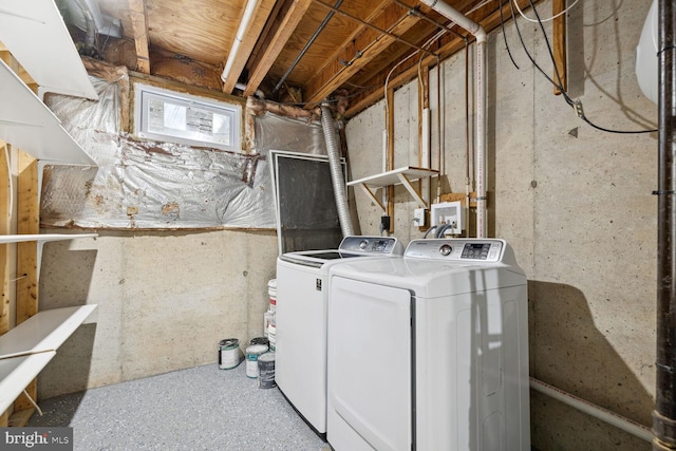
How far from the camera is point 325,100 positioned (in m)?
2.89

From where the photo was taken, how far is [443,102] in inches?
80.2

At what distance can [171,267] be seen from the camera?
2.36m

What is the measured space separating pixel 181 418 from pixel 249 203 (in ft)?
5.31

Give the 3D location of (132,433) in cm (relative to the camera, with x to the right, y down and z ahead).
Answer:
(-115, 116, 166)

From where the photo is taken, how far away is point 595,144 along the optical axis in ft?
4.38

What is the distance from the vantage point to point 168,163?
7.77 feet

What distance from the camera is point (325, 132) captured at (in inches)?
113

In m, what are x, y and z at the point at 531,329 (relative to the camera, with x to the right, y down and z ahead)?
(1.01, 0.54, 1.54)

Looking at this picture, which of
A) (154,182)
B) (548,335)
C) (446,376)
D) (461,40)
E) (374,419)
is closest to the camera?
(446,376)

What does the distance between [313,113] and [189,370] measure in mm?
2544

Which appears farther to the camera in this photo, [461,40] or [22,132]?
[461,40]

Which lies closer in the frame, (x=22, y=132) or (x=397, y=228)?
(x=22, y=132)

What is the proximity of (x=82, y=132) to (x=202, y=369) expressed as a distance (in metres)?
1.97

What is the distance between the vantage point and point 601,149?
51.8 inches

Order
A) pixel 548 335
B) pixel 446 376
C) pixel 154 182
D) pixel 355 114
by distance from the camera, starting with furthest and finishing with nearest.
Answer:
1. pixel 355 114
2. pixel 154 182
3. pixel 548 335
4. pixel 446 376

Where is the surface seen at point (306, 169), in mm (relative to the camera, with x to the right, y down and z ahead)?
(-300, -539, 2852)

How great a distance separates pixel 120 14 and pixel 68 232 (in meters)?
1.53

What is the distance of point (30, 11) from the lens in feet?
4.15

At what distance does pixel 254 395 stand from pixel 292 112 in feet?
7.95

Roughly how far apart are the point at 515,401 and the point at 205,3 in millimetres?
2736

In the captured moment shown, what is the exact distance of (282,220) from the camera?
266 cm

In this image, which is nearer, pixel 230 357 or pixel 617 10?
pixel 617 10
